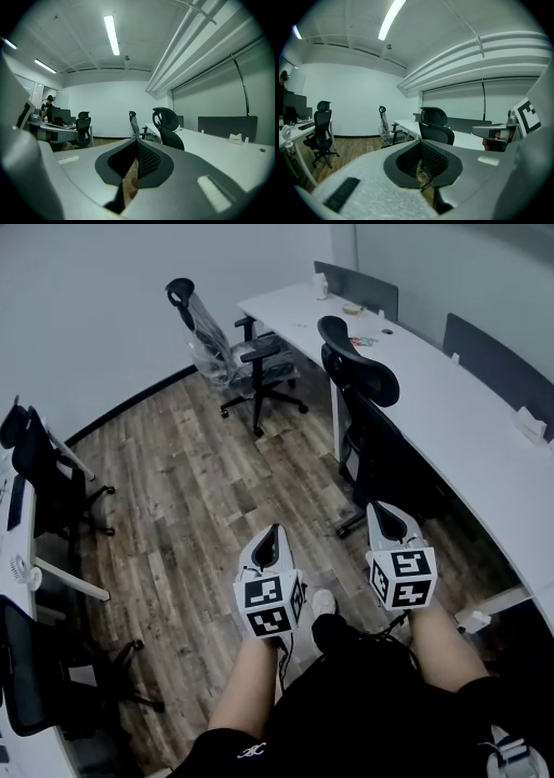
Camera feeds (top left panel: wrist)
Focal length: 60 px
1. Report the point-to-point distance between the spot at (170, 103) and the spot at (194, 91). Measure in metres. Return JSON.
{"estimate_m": 1.01}
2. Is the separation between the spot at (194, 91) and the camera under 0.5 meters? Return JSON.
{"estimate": false}
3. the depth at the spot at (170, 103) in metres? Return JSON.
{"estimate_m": 2.21}
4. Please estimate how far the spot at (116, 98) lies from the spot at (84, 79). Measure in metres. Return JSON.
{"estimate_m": 2.48}
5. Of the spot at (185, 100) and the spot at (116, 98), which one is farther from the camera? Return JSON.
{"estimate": "spot at (116, 98)"}
